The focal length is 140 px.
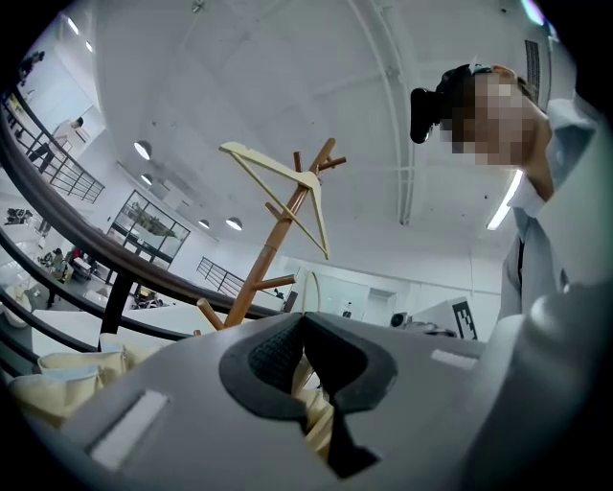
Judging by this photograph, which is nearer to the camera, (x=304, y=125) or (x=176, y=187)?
(x=304, y=125)

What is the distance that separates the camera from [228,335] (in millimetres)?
67

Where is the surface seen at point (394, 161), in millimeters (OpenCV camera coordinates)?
(1514, -1375, 2013)

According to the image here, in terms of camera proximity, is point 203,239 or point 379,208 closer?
point 379,208

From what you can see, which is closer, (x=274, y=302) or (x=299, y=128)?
(x=299, y=128)

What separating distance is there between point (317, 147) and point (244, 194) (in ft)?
9.253

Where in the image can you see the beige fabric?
[312, 409]

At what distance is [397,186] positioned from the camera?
2.338 m

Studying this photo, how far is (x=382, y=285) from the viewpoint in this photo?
4.285 m

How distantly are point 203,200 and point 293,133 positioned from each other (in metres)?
4.497

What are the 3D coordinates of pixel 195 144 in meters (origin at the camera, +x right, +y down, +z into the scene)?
(-3.023, -2.771, 3.007)

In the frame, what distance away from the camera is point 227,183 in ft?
13.280

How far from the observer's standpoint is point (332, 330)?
7.9 centimetres

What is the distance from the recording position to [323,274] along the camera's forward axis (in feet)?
16.904

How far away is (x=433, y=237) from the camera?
8.360 feet

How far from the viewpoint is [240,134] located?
8.726ft

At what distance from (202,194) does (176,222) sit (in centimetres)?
185.9

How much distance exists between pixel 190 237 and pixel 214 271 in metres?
2.057
